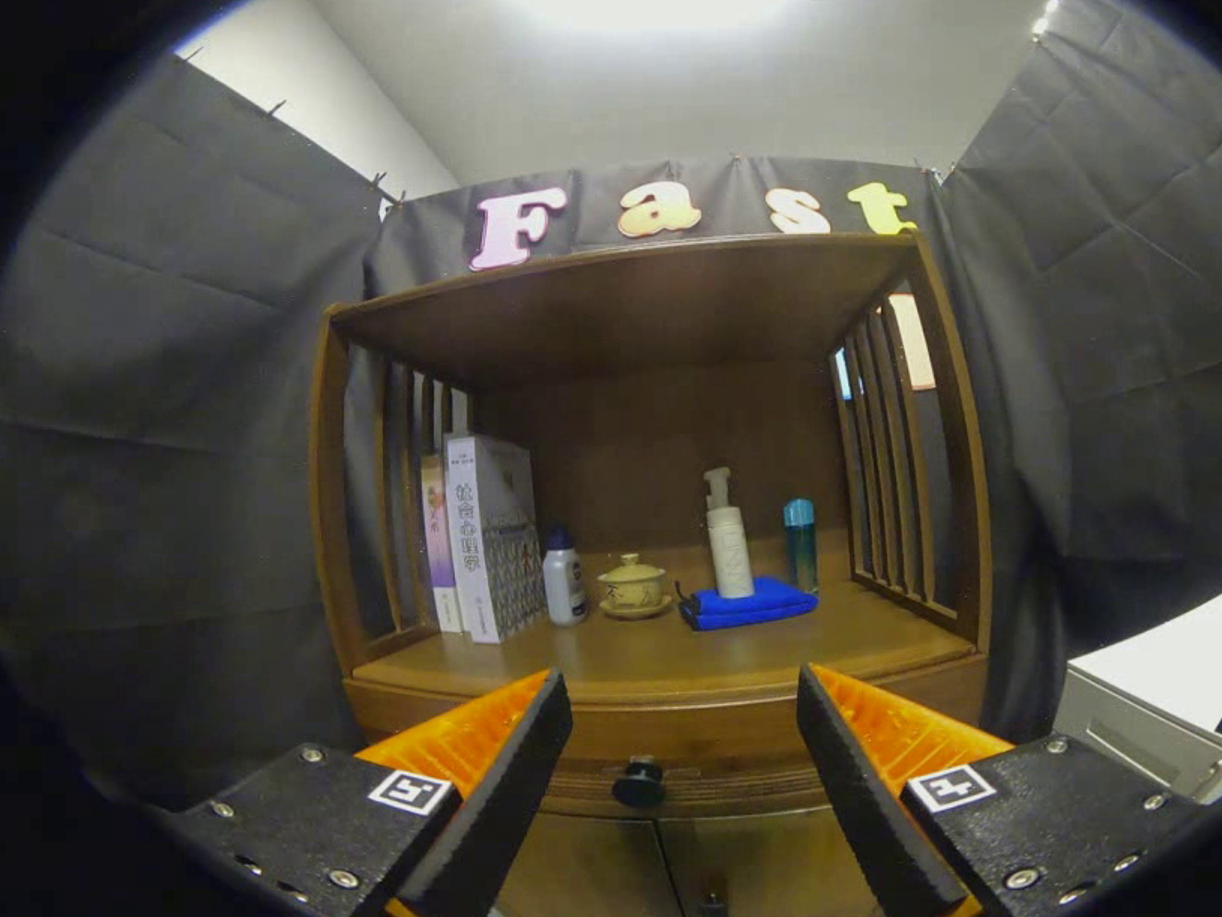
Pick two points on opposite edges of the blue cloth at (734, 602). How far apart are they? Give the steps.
Real size ≈ 13.6 cm
Opposite edges: (680, 612), (802, 592)
Size in the image = √((802 - 680)² + (612 - 592)²) = 124 px
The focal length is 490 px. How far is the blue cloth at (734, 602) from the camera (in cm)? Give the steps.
Depth = focal length × real size / size in the image = 490 × 13.6 / 124 = 53.7 cm
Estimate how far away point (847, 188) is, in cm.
118.9
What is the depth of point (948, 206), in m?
1.116
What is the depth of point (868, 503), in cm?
56.0
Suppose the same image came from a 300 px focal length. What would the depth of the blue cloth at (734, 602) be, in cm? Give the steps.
Depth = focal length × real size / size in the image = 300 × 13.6 / 124 = 32.9 cm
